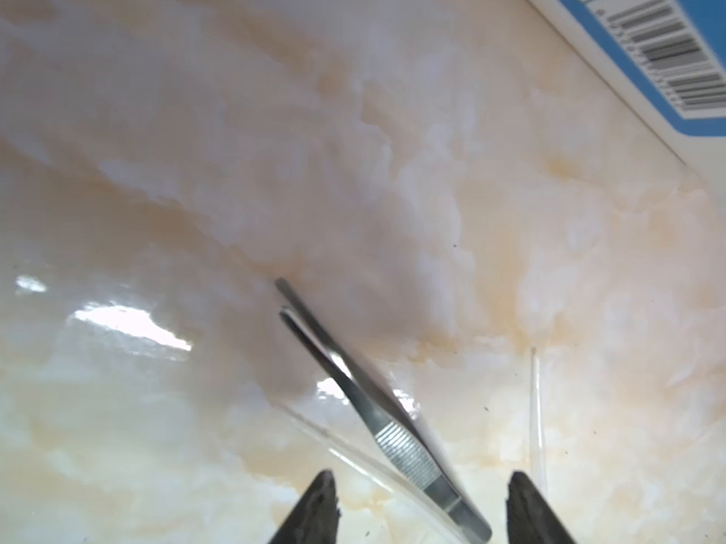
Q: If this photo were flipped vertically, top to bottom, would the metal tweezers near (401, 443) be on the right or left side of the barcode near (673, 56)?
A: left
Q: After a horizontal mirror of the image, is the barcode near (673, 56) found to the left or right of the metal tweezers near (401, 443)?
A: left
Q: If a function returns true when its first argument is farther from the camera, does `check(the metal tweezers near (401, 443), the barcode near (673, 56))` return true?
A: yes
